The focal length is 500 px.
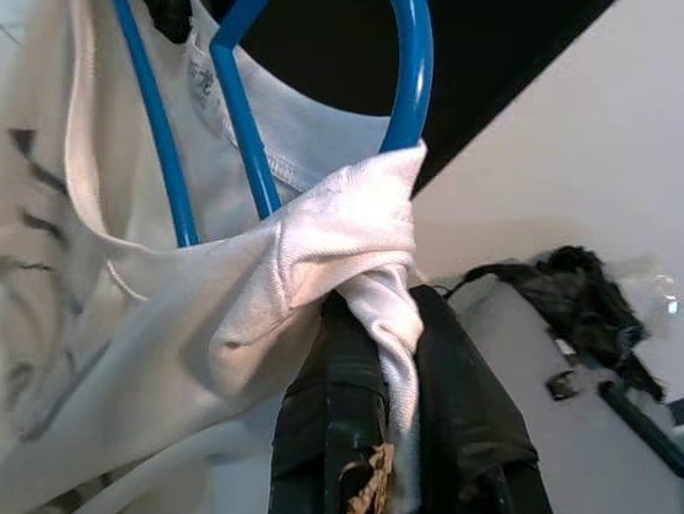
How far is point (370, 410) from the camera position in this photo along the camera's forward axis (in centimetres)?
6.3

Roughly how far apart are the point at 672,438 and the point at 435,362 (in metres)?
1.243

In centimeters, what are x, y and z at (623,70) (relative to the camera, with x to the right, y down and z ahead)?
(51.8, -34.3, 90.6)

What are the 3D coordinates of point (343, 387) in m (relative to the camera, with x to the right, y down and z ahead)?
(0.000, 0.017, 0.065)

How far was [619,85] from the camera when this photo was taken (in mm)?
918

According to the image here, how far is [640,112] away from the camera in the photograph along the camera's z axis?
920 millimetres

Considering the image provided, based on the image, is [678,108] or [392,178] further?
[678,108]

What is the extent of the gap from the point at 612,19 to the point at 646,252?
1.531 ft

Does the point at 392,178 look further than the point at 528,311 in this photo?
No

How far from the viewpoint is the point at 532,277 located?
3.354 ft

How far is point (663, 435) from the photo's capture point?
0.980m

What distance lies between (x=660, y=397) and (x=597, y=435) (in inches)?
10.36

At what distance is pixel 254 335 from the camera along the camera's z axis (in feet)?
0.280

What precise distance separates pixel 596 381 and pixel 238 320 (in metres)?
1.088

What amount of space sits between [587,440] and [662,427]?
0.893ft

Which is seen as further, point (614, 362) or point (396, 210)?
point (614, 362)

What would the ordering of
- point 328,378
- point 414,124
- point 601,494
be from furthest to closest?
1. point 601,494
2. point 414,124
3. point 328,378

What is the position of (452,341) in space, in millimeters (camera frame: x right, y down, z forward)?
(17, 13, 75)

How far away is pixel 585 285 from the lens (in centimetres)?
100.8

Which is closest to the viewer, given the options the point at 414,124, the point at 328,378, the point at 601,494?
the point at 328,378

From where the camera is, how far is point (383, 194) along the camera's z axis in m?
0.083

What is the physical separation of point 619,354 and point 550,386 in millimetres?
182

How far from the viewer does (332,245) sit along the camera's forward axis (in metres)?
0.079
